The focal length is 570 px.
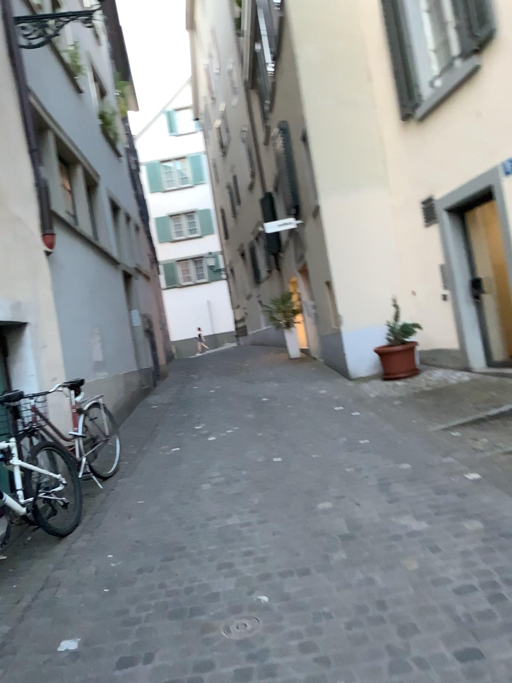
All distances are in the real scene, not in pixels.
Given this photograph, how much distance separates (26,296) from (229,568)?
2.89m

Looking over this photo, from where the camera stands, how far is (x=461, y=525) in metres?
3.04

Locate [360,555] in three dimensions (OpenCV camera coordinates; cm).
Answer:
(53, 112, 288)

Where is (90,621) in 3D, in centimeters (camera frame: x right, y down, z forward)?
(-76, 134, 264)

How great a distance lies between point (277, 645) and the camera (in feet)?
7.43

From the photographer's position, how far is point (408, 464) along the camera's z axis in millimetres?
4121

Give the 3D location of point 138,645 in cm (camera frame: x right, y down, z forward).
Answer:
(-49, 132, 240)

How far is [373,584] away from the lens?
2.59 meters

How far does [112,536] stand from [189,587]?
3.34ft

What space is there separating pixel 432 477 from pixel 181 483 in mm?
1965

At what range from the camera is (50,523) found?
377 centimetres

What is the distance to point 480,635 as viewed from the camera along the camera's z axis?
7.00 ft

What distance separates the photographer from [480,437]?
14.7ft

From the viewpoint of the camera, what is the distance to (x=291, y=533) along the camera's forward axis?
3273mm

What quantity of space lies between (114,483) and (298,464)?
161cm

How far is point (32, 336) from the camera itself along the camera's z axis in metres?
4.72
